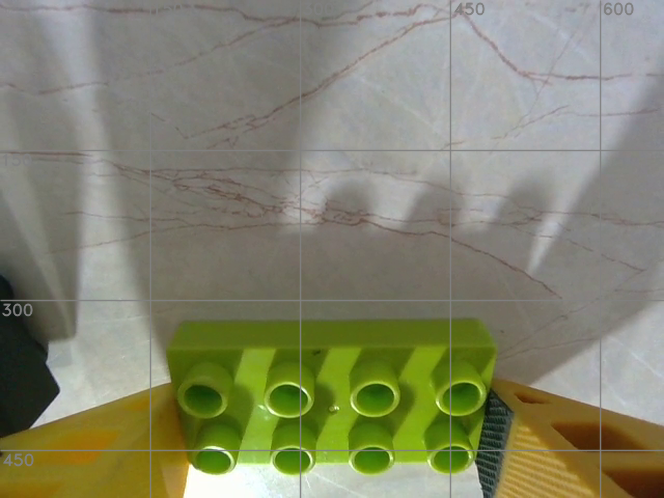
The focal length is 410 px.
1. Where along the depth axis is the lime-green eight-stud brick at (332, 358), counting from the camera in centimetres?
7.8 cm
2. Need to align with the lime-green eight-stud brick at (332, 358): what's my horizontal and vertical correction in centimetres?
Left by 0.0 cm and up by 1.9 cm
